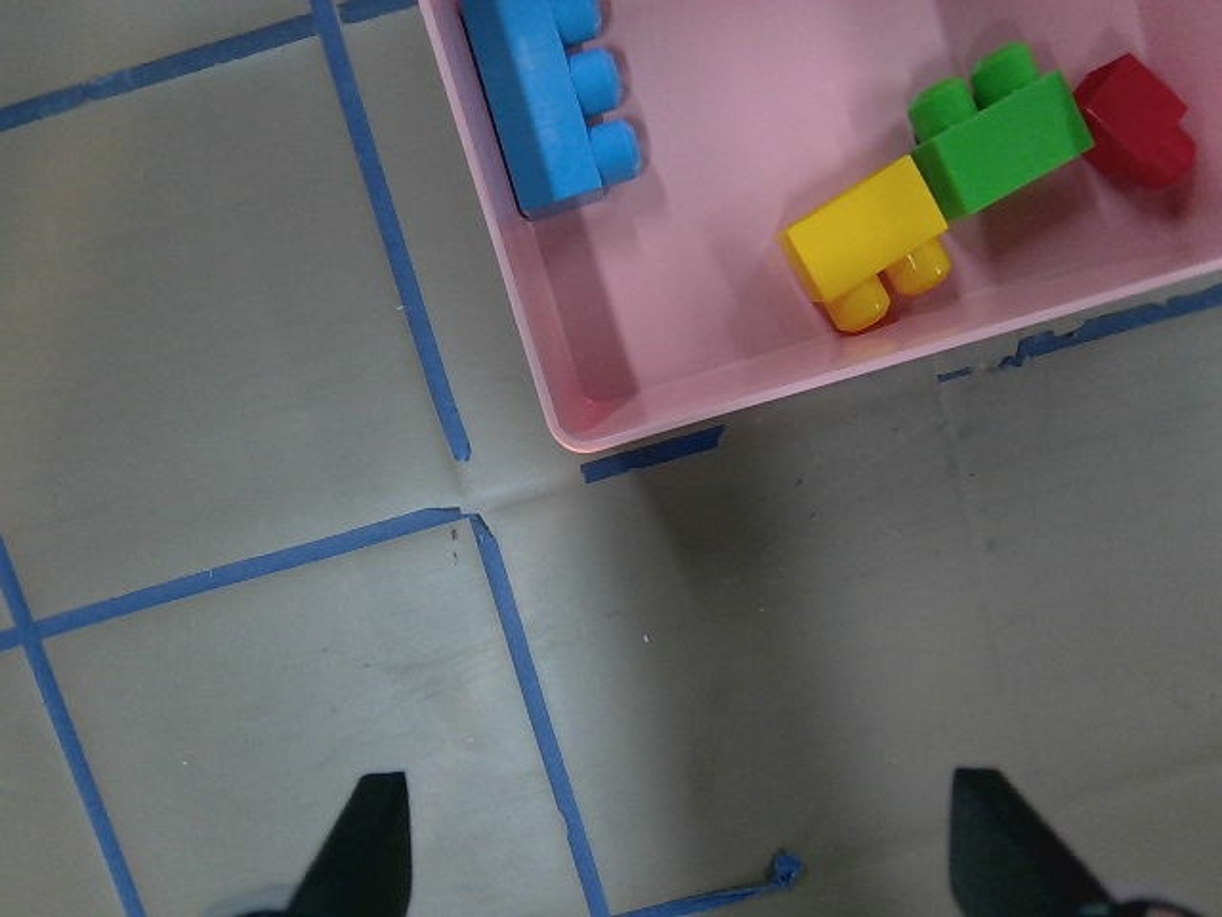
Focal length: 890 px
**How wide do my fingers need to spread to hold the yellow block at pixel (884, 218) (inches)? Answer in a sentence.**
The yellow block at pixel (884, 218) has a width of 1.5 inches.

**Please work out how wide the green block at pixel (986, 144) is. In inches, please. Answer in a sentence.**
The physical width of the green block at pixel (986, 144) comes out to 2.8 inches.

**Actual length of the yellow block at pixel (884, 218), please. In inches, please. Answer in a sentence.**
The maximum extent of the yellow block at pixel (884, 218) is roughly 2.6 inches.

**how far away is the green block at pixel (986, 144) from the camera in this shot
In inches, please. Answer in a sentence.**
Relative to the camera, the green block at pixel (986, 144) sits at a depth of 15.3 inches.

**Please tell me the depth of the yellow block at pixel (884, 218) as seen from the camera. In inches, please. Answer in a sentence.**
The range from the camera to the yellow block at pixel (884, 218) is 15.5 inches.

